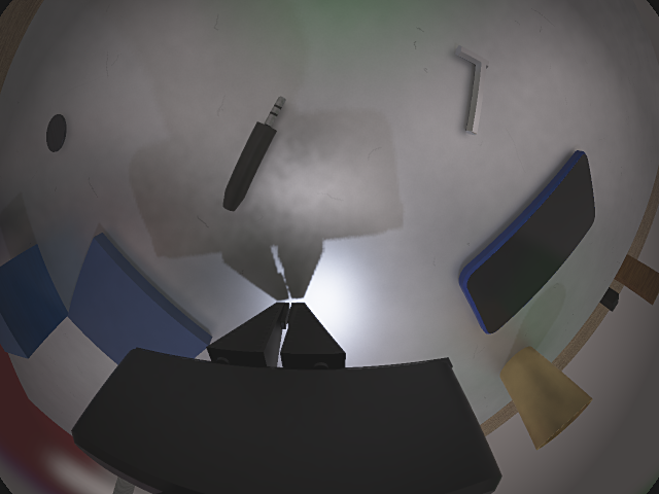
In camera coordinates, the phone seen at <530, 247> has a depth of 0.129 m.
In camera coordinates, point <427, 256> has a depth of 0.131 m.
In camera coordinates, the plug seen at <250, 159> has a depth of 0.094 m.
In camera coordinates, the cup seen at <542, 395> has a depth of 0.134 m.
